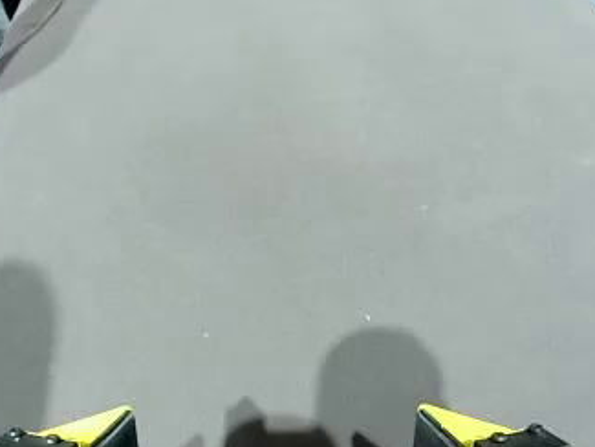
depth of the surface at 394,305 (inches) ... 9
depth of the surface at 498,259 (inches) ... 9
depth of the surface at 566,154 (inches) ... 11
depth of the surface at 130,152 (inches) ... 12
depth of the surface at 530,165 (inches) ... 11
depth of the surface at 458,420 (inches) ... 4
